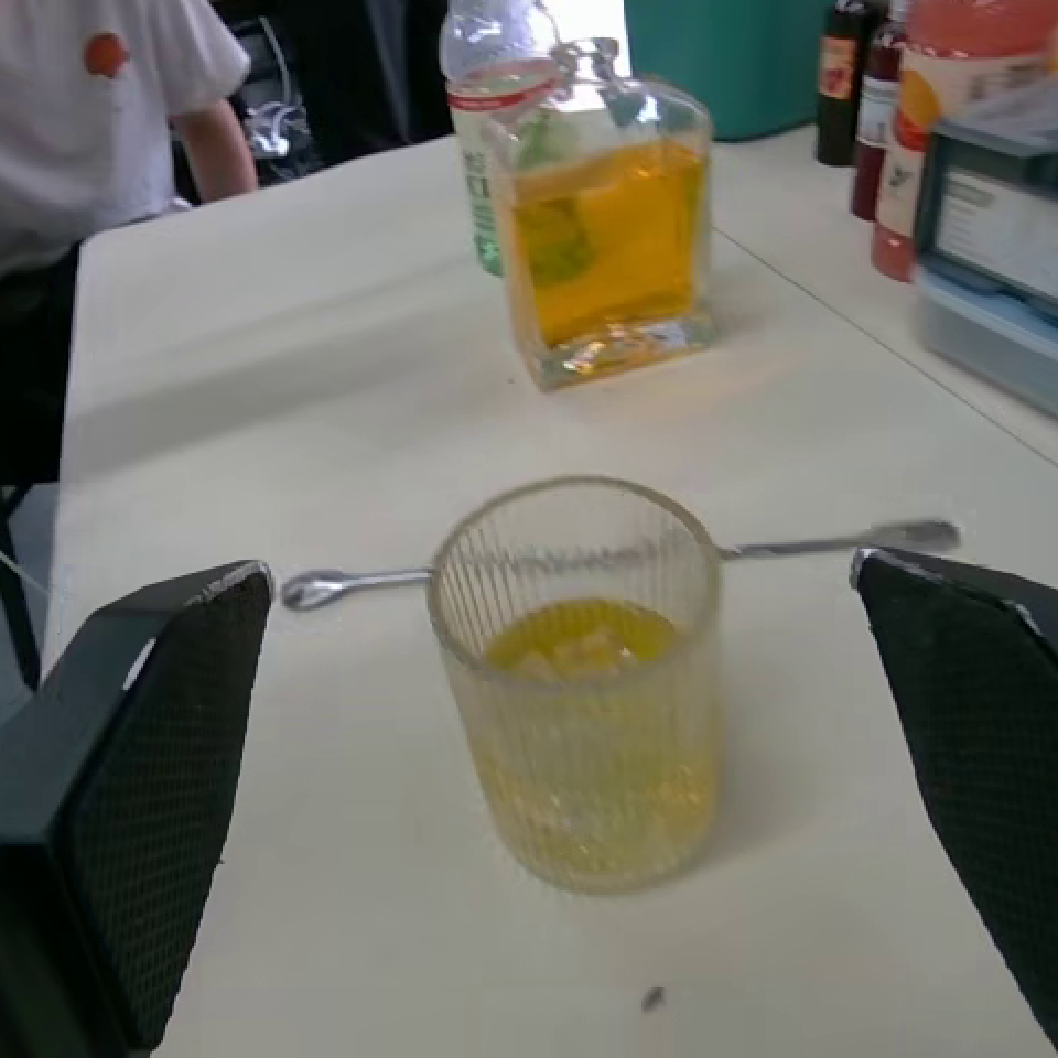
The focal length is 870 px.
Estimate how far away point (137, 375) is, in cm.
47.7
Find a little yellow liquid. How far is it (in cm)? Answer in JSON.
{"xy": [602, 792], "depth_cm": 20.0}
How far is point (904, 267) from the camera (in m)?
0.430
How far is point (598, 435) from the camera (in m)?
0.381
